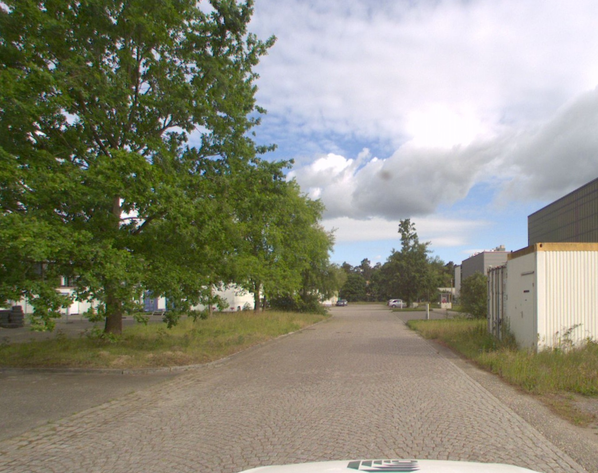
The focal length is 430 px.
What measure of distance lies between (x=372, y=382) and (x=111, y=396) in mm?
4334

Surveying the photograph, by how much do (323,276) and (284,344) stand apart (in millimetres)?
22891

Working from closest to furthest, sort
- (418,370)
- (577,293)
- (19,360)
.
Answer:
(418,370)
(577,293)
(19,360)

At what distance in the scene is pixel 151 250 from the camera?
11.3 meters

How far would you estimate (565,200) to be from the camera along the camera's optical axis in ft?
115

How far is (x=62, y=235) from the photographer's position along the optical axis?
9.48 meters

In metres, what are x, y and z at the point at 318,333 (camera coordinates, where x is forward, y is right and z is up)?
(19.81, 1.00, -4.47)

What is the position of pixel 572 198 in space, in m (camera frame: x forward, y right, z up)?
(33.84, 23.30, 3.41)

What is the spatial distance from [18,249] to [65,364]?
11.6 ft

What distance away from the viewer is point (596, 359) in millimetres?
6769

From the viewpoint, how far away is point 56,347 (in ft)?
40.5

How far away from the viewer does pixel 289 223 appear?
2947 centimetres

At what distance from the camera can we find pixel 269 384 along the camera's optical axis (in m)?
7.82

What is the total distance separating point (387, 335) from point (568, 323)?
9.05m

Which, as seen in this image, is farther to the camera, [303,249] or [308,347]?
[303,249]

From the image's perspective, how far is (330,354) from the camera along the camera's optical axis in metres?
11.6

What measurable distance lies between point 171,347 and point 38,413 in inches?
217

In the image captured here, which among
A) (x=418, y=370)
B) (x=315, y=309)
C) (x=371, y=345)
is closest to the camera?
(x=418, y=370)

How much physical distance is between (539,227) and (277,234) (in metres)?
28.8

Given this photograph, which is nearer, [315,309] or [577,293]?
[577,293]

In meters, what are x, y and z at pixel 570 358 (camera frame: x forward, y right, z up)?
(7.21, 5.17, -2.25)

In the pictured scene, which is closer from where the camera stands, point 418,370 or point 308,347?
point 418,370

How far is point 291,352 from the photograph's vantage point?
12.7 metres
